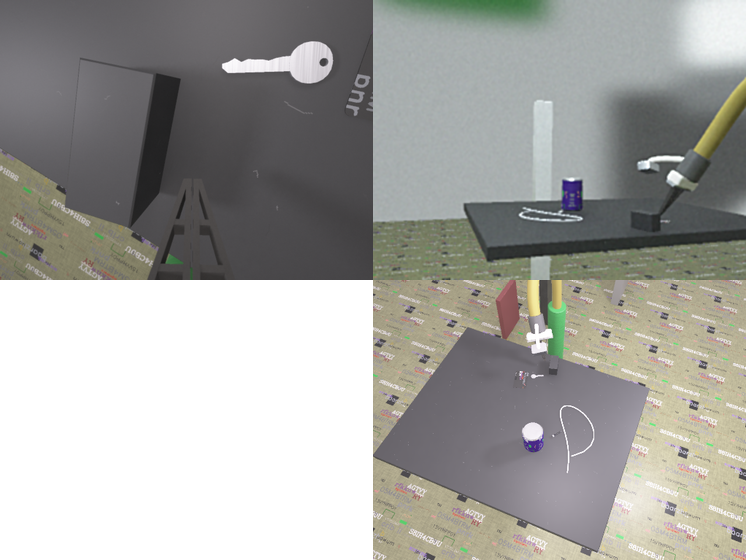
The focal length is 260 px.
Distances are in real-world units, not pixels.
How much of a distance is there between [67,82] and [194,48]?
82 mm

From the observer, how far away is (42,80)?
16.3 cm

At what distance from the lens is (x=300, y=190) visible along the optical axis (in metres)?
0.141

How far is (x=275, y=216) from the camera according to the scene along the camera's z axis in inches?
5.79

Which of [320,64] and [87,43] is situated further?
[87,43]

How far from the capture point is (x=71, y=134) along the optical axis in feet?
0.544

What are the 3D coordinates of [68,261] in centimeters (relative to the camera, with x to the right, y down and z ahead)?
(-53.7, 55.5, 116.9)

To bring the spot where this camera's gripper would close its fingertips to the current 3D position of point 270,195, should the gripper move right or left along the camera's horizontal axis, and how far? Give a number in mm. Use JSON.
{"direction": "right", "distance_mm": 45}

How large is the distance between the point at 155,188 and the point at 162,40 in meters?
0.084

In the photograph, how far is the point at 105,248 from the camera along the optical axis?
3.650 feet

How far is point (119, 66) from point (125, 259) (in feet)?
3.801

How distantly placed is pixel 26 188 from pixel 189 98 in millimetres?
1254

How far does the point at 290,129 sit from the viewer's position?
137mm

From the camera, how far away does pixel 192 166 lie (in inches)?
5.99

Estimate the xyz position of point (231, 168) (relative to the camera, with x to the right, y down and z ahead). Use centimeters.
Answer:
(2.6, 1.7, 14.7)

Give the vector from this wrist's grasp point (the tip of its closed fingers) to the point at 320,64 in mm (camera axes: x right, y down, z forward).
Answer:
(65, -58, 9)

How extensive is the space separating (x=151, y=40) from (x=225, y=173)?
86 mm

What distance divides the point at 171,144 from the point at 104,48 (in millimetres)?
69

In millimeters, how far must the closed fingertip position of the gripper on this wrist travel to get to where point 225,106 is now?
49

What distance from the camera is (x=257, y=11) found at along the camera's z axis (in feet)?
0.427

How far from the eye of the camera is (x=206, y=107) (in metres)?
0.144

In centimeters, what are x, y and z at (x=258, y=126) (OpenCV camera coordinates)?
(4.0, -0.7, 14.0)
